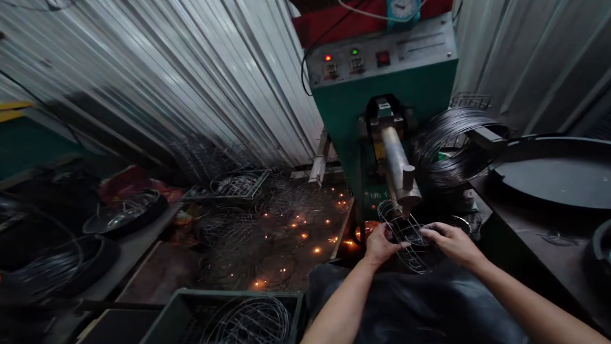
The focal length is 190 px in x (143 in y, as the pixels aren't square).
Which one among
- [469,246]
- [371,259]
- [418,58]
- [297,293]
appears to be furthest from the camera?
[297,293]

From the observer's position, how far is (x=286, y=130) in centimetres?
138.5

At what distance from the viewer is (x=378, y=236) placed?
1.376ft

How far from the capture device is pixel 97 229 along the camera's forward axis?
4.276ft

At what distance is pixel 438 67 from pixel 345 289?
2.212 ft

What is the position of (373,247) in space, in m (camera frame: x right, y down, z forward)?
(0.157, 0.230, 0.401)

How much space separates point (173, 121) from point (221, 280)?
4.588 feet

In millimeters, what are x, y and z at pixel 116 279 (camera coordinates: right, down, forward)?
(-885, 689, 1035)

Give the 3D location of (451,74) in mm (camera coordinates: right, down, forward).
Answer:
(353, -312, 447)

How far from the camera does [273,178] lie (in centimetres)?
155.5

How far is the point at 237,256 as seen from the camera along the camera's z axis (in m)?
1.261

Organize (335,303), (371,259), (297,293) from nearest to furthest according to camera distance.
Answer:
1. (335,303)
2. (371,259)
3. (297,293)

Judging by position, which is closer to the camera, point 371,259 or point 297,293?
point 371,259

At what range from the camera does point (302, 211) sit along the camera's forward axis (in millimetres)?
1355

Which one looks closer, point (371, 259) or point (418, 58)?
point (371, 259)

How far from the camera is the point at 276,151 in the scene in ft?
5.170

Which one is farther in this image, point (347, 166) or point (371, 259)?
point (347, 166)

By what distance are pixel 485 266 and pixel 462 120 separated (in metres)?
0.429

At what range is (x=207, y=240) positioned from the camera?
130.8cm

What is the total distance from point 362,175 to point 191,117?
4.317 feet

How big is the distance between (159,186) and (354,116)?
181.5 centimetres

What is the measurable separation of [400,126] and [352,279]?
49.3 centimetres

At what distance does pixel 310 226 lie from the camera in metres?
1.274
